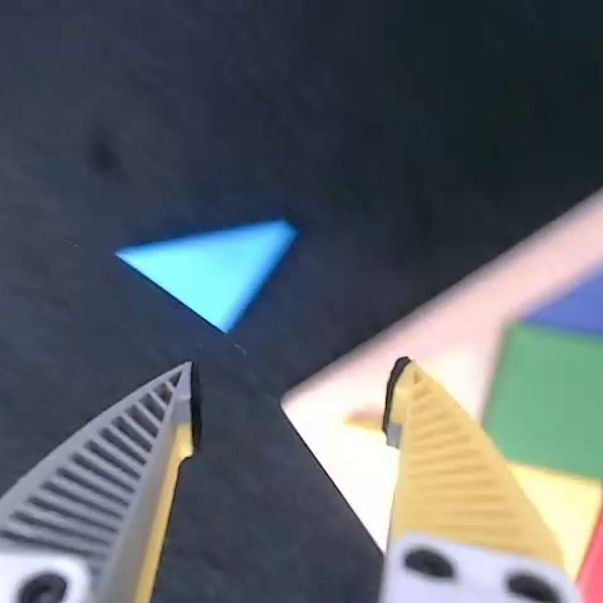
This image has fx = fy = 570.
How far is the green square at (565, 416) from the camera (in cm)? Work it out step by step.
Real size: about 3.4 cm
Edge pixels: (553, 467), (586, 336)
Size in pixels = sqrt((586 - 553)^2 + (467 - 336)^2) = 135 px
Depth = focal length * real size / size in pixels = 570 * 3.4 / 135 = 14.4 cm
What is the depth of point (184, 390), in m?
0.114
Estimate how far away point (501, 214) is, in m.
0.136
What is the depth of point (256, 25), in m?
0.138
